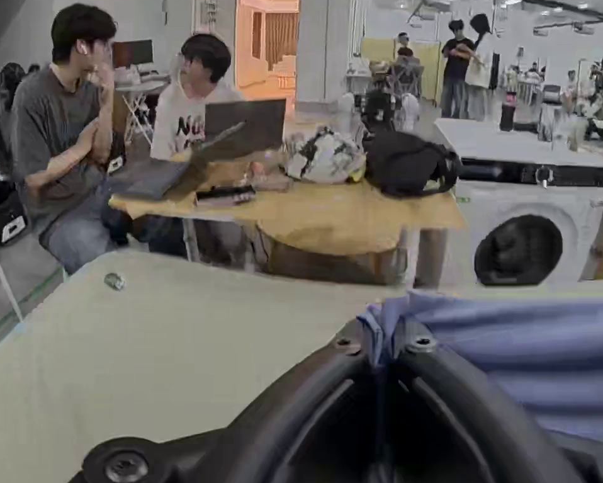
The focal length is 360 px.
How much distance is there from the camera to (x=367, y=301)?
0.859 metres

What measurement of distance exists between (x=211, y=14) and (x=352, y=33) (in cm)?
238.8

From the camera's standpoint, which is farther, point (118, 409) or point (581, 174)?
point (581, 174)

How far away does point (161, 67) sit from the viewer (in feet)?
16.423

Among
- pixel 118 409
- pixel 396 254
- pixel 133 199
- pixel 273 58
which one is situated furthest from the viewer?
pixel 273 58

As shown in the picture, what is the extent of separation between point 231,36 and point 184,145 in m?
4.652

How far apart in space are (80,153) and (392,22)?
22.361 feet

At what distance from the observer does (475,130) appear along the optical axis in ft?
4.203

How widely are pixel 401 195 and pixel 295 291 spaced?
40.1 cm

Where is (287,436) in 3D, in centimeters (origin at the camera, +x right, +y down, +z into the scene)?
(-0.5, 4.1, 6.9)

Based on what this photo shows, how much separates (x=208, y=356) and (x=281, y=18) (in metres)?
5.890

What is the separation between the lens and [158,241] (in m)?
1.279

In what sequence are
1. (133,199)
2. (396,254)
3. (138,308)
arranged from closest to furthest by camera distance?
1. (138,308)
2. (133,199)
3. (396,254)

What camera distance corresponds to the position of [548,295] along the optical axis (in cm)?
79.0

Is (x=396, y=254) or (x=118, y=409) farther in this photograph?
(x=396, y=254)

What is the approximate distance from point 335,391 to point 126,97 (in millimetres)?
4217

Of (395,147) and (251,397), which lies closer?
(251,397)

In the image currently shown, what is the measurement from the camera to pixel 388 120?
84.13 inches

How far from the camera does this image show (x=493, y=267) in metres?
1.177

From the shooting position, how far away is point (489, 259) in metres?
1.160

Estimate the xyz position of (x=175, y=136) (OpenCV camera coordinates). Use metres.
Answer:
(-0.592, -0.450, 1.559)

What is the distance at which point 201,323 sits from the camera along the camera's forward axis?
78.6cm

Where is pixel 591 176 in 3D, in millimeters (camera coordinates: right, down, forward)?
(961, -176, 912)
